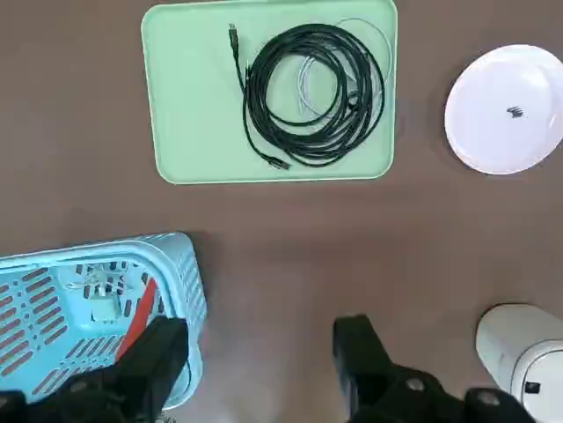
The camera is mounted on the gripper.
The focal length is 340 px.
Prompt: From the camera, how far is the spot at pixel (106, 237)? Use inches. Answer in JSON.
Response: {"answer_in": 23.3}

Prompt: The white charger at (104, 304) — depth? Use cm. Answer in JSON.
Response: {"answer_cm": 59.3}

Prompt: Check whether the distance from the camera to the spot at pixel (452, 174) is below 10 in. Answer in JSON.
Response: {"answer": false}

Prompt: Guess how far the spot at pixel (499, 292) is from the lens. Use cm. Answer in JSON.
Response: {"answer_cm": 57.7}

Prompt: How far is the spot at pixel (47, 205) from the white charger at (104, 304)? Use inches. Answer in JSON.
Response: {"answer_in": 7.7}

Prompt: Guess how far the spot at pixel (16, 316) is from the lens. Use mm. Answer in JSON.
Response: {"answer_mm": 524}

